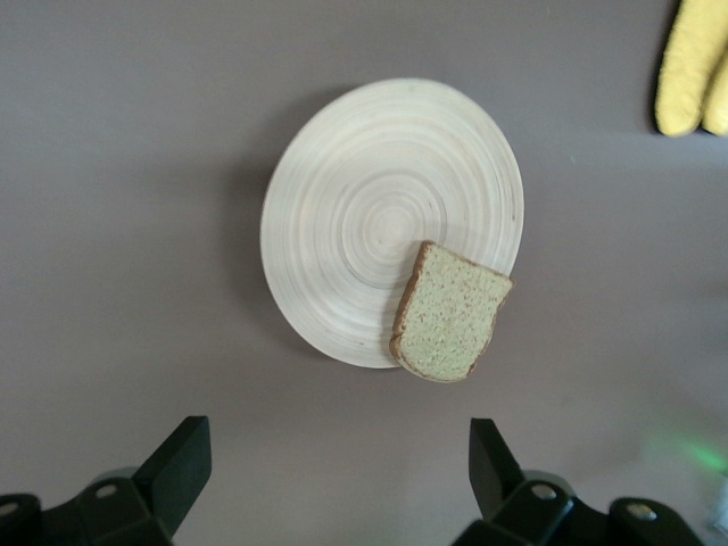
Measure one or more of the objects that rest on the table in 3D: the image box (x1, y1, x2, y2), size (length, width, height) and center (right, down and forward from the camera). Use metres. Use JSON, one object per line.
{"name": "round white plate", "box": [260, 78, 523, 367], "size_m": [0.294, 0.260, 0.033], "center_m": [0.032, -0.057, 0.469]}

